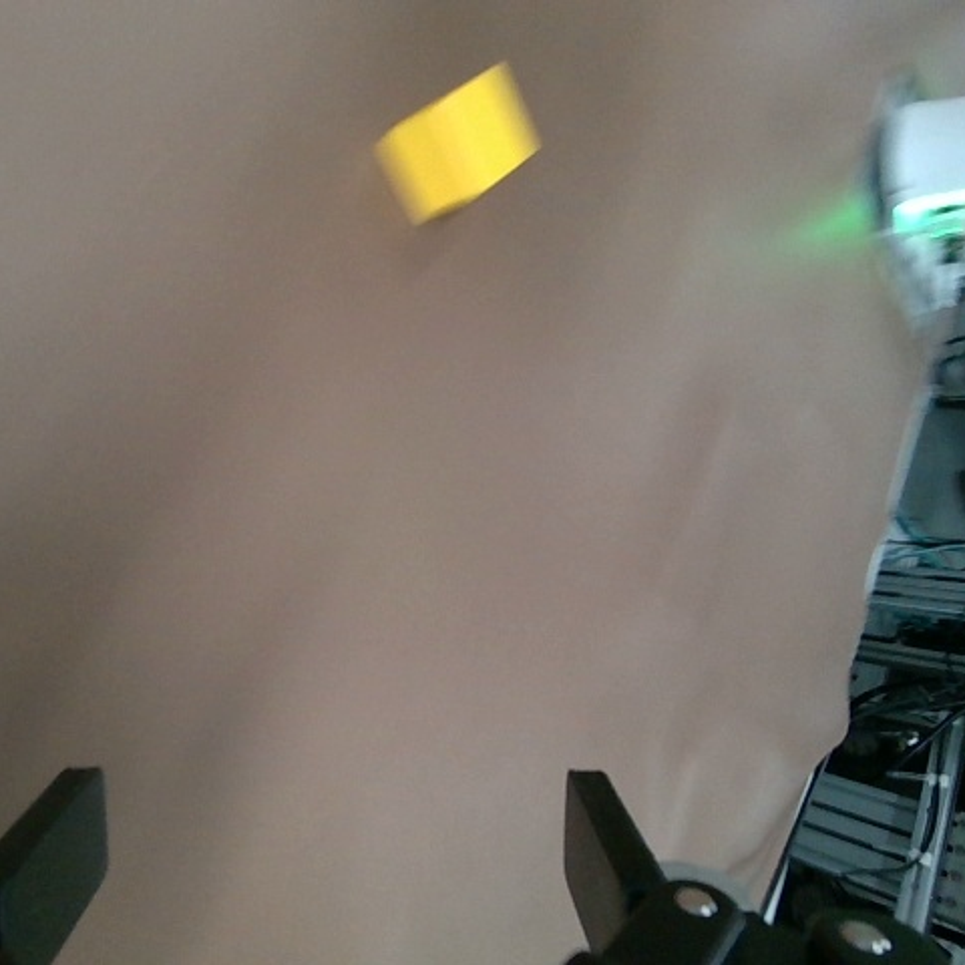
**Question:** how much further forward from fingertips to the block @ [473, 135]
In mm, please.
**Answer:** ~249 mm.

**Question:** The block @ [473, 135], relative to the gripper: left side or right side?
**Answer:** Right.

